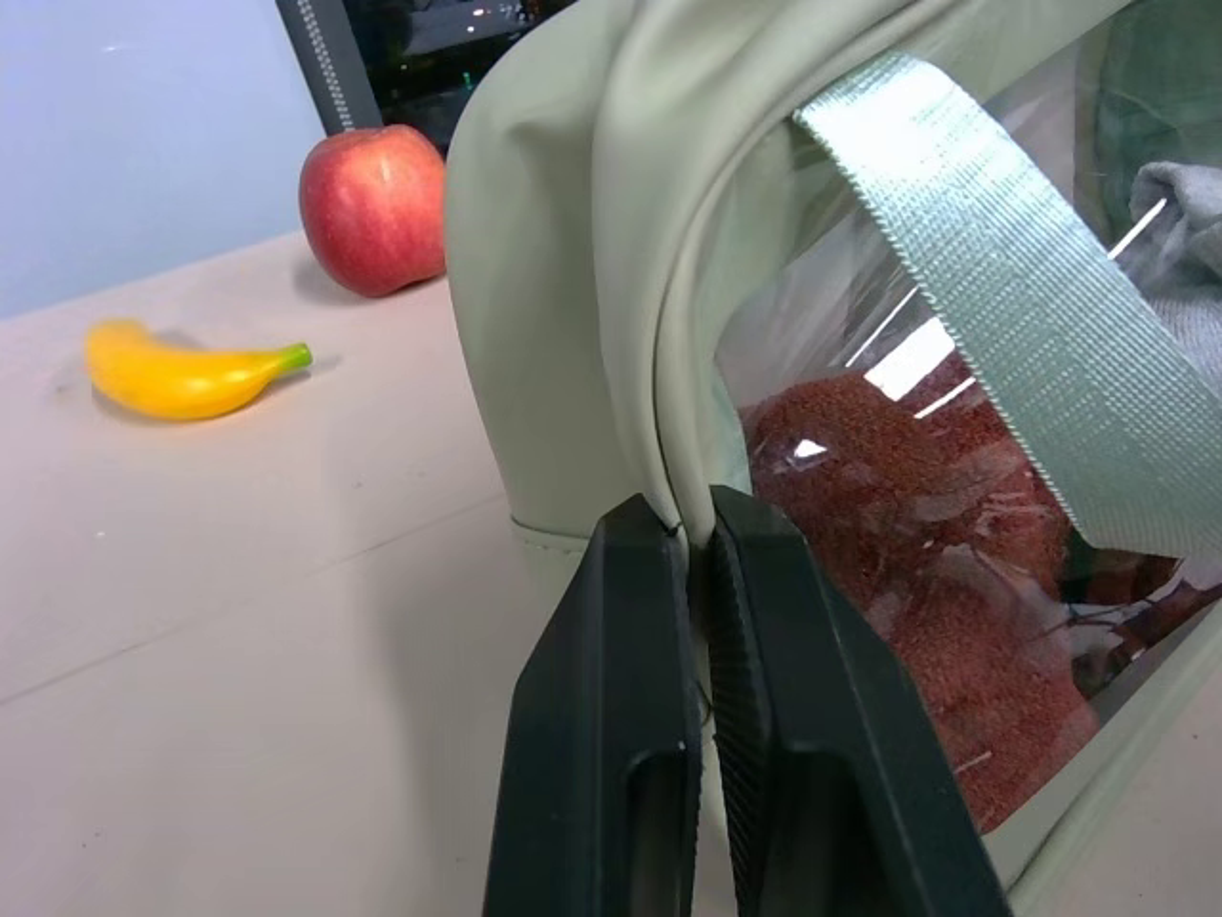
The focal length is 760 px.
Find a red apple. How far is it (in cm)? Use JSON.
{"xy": [371, 182], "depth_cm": 39.9}
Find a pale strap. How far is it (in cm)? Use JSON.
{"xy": [1110, 409], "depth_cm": 9.4}
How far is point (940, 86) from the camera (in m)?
0.089
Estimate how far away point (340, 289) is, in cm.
45.7
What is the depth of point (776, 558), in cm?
7.6
